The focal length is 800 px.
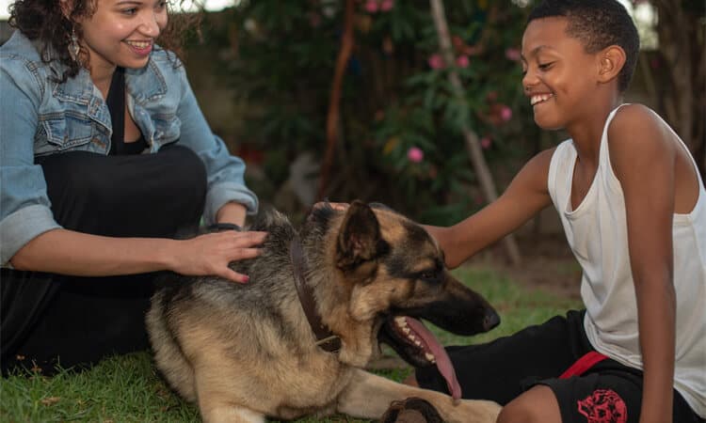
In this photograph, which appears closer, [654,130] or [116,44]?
[654,130]

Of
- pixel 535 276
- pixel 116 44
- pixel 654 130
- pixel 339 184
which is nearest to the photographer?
pixel 654 130

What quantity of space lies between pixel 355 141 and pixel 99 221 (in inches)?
185

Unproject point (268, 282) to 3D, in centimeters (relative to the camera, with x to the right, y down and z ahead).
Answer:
(-33, 28, 310)

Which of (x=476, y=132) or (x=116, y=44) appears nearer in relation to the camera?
(x=116, y=44)

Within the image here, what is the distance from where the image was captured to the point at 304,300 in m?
2.99

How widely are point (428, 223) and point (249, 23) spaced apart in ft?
8.90

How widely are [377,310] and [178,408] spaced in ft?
3.34

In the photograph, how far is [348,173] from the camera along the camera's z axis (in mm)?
8023

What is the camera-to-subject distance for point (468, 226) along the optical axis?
3594mm

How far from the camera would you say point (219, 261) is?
9.84ft

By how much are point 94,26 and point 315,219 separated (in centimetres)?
124

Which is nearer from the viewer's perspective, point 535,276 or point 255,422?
point 255,422

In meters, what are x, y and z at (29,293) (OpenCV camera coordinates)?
(-1.39, 0.35, 3.41)

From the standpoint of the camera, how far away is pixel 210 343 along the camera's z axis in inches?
121

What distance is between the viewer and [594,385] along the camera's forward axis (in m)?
2.86

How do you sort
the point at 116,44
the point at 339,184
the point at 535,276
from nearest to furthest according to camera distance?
1. the point at 116,44
2. the point at 535,276
3. the point at 339,184

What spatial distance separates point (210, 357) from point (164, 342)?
40cm

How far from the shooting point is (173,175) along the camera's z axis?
364 centimetres

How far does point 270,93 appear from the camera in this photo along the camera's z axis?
8.02 meters

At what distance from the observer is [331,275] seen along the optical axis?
2980 mm

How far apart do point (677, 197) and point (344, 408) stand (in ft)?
5.16

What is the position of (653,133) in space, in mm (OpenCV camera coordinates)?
(1024, -264, 2709)
